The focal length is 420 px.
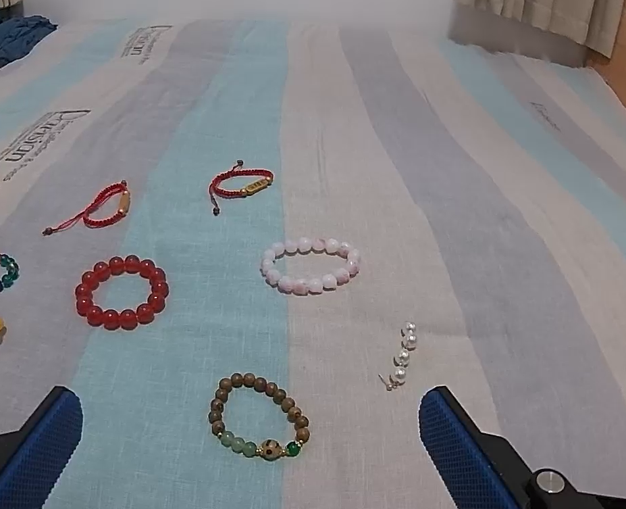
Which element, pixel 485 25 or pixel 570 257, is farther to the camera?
pixel 485 25

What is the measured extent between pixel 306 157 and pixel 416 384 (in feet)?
1.077

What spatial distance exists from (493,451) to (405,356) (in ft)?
0.689

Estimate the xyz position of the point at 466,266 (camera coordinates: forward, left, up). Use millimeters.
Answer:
(379, -148, -10)

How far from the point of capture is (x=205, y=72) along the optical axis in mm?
794

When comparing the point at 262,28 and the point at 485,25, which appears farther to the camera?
the point at 485,25

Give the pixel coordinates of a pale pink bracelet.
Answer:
(310, 264)

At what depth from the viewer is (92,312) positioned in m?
0.275

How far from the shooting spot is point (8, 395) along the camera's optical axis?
0.214 metres

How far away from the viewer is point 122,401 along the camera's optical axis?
0.234 m

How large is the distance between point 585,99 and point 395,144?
0.887 m

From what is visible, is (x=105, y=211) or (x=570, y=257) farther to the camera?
(x=570, y=257)

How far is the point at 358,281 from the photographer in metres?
0.344

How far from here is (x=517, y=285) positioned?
36.9cm

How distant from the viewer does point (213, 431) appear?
22.8 cm

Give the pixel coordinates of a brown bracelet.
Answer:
(258,426)

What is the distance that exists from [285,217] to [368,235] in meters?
0.081

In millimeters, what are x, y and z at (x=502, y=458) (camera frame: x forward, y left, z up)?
(76, -43, -43)

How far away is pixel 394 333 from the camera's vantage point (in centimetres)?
30.7
